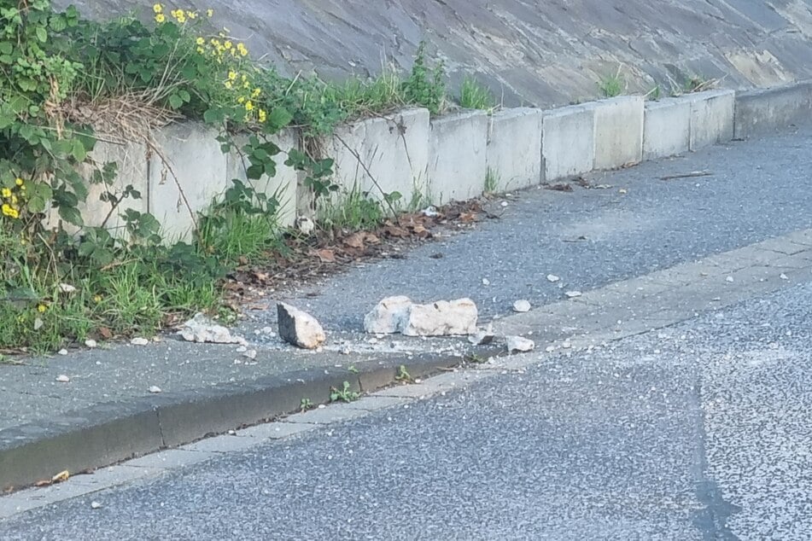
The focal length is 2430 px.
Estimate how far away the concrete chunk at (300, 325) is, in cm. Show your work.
Edges: (276, 316), (325, 339)
True size ≈ 24.4 cm
Apparent size = √((325 − 276)² + (339 − 316)²) = 54 px
Distance = focal length × true size ÷ apparent size = 2430 × 24.4 ÷ 54 = 1098.0 cm
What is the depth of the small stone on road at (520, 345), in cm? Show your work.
Edges: (506, 345), (534, 342)
True size ≈ 13.3 cm
Apparent size = √((534 − 506)² + (345 − 342)²) = 28 px
Distance = focal length × true size ÷ apparent size = 2430 × 13.3 ÷ 28 = 1154.2 cm
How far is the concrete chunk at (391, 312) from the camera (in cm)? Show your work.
Edges: (365, 315), (407, 315)
True size ≈ 20.2 cm
Apparent size = 407 − 365 = 42 px
Distance = focal length × true size ÷ apparent size = 2430 × 20.2 ÷ 42 = 1168.7 cm
